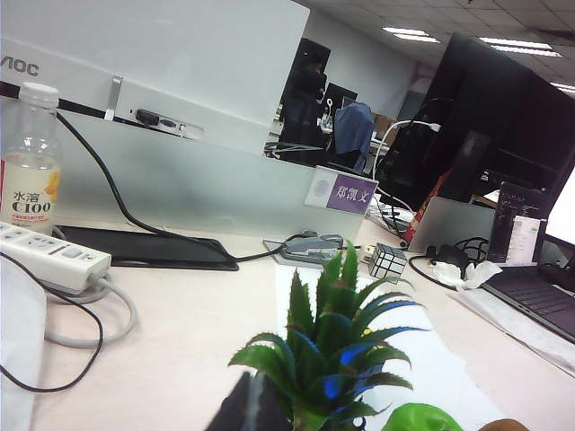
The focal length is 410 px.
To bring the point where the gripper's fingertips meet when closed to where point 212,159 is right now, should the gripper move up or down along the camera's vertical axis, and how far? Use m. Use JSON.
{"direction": "up", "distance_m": 0.140}

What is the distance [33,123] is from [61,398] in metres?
0.33

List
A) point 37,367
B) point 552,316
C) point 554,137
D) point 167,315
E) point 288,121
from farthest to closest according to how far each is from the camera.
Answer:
point 288,121 > point 554,137 > point 552,316 > point 167,315 > point 37,367

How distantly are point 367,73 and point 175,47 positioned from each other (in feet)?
20.25

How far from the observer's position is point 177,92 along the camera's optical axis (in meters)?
0.80

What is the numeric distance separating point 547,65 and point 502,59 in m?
5.86

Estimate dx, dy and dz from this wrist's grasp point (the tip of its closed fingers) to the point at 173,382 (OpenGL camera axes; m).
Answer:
(-0.109, -0.123, -0.303)

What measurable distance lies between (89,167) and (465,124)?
1.04 meters

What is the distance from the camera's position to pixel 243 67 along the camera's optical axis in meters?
0.83

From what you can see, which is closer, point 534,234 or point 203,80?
point 203,80

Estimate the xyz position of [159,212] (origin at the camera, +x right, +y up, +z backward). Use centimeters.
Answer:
(-24.1, 0.8, -72.4)

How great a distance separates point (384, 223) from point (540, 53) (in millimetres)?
5776

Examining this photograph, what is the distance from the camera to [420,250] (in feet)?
3.71

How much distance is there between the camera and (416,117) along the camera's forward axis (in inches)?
47.89

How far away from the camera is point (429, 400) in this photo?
1.661 feet

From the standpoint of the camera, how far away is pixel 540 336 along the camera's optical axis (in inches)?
32.55

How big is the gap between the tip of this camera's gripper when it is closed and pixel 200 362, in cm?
37.3

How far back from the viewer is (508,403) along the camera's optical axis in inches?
22.07

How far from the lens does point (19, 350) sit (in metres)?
0.34

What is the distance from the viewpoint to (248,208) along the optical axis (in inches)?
31.75

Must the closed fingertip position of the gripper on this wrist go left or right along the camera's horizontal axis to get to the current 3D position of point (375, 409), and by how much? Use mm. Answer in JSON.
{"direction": "right", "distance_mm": 100}

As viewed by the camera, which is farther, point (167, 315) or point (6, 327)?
point (167, 315)

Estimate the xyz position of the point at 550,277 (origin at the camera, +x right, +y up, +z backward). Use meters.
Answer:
(0.774, -0.186, -1.244)

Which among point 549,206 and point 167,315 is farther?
point 549,206

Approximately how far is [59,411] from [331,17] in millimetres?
6812

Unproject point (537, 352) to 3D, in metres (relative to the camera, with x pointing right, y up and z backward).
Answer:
(0.446, -0.250, -0.754)

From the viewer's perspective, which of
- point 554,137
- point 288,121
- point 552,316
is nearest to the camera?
point 552,316
